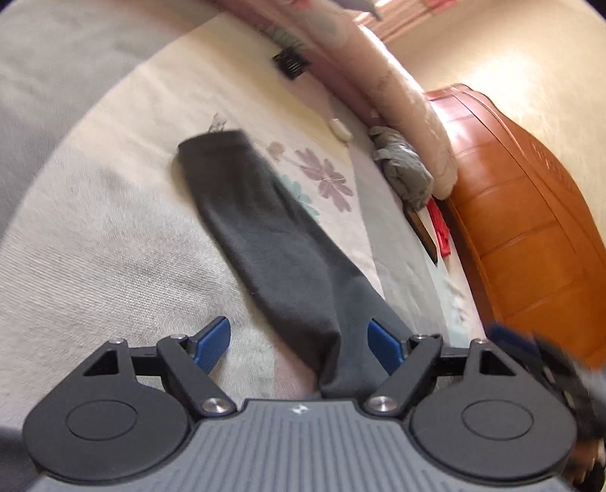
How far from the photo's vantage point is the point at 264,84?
1.284 ft

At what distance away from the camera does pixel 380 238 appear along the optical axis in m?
0.414

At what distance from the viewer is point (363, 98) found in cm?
72.2

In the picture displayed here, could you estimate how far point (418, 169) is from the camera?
23.89 inches

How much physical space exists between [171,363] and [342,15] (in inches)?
31.04

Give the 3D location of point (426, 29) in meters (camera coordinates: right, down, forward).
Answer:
(1.056, -1.866, 1.728)

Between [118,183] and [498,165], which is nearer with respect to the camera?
[118,183]

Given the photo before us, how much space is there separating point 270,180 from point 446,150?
94.6 centimetres

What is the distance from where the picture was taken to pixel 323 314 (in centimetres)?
20.0

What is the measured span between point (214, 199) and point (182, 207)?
0.086ft

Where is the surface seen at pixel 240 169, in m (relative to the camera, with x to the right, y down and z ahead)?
(-0.049, -0.060, 0.214)

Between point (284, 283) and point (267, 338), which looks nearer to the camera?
point (267, 338)

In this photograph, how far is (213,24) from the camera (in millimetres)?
387

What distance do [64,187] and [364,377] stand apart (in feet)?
0.738

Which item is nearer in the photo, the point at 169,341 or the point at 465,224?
the point at 169,341

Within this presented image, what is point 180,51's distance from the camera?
0.264m

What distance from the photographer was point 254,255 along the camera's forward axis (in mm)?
196

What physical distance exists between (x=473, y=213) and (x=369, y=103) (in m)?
0.644

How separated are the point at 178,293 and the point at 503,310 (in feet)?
3.361

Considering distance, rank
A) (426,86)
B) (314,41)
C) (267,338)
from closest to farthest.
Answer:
(267,338) < (314,41) < (426,86)

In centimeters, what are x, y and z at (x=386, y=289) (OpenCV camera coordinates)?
(10.6, 5.4, 34.5)

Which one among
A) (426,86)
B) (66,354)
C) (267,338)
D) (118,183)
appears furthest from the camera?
(426,86)

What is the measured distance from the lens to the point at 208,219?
18.3 centimetres
